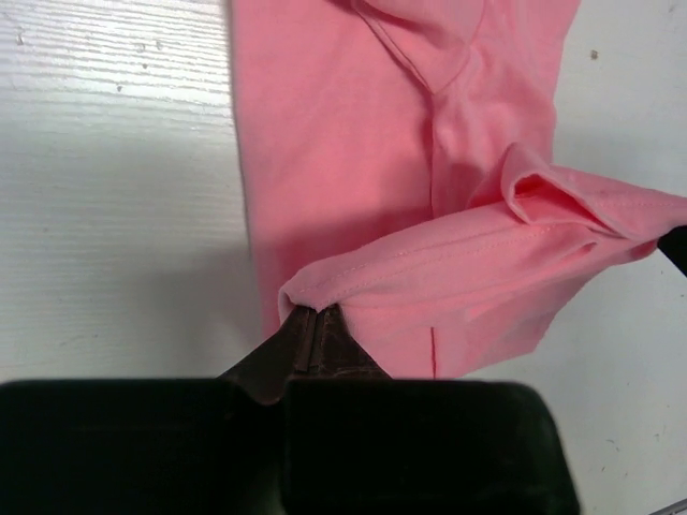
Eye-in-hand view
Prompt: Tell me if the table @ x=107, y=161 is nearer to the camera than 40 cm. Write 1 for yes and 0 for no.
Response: 1

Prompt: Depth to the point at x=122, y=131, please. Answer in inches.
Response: 7.1

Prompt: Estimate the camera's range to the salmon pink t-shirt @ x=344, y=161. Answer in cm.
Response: 22.0

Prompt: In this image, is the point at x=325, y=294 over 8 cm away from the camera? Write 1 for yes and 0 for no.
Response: 1

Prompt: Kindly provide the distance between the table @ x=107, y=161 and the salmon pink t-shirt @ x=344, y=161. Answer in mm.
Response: 111

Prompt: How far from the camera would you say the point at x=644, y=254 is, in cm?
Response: 18.9

